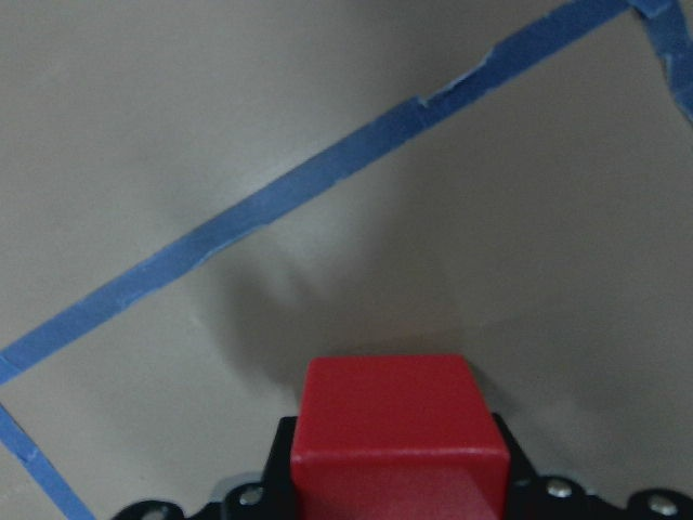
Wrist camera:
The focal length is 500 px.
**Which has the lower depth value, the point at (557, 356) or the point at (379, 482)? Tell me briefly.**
The point at (379, 482) is nearer the lens.

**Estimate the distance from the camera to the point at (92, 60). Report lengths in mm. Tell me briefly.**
Close to 149 millimetres.

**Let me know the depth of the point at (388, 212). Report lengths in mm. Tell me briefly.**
Approximately 157 millimetres.

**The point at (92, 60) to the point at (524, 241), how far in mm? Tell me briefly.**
My estimate is 142 millimetres.

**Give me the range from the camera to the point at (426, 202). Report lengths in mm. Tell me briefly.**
155 millimetres or so.

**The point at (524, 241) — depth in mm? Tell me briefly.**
Maybe 157 millimetres.

